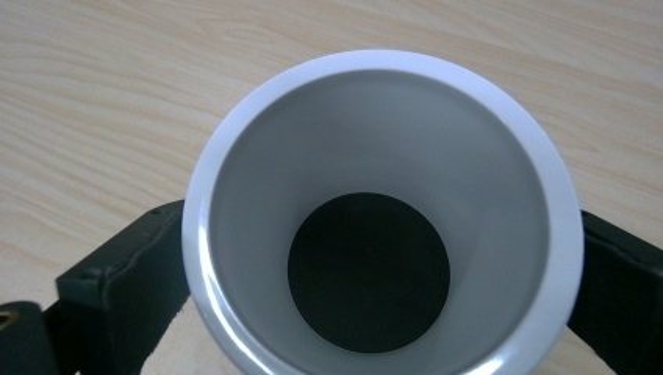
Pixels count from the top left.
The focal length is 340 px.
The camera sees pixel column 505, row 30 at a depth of 8.3 inches.
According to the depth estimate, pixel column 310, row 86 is 3.2 inches from the camera.
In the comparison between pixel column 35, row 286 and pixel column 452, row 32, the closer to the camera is pixel column 35, row 286.
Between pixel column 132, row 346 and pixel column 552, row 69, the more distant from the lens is pixel column 552, row 69.
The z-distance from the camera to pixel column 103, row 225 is 7.3 inches.
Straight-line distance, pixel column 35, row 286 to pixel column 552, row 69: 12.1 inches.
